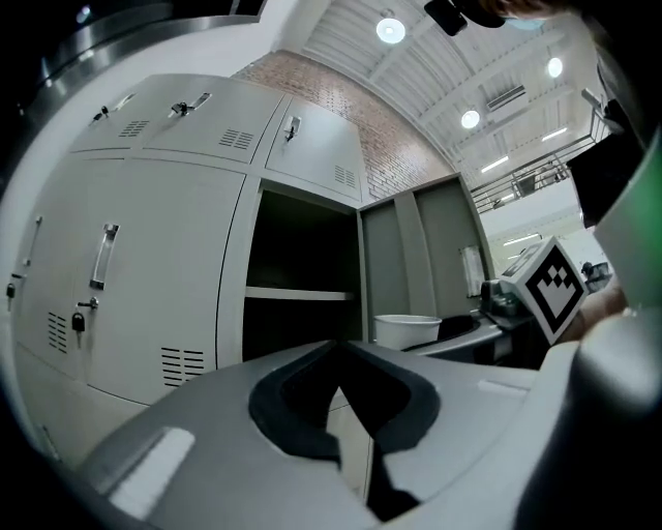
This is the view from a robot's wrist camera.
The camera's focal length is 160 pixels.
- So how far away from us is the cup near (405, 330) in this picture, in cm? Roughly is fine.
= 14
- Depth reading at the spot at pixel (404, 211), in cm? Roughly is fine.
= 31
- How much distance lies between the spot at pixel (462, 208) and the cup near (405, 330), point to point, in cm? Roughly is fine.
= 27
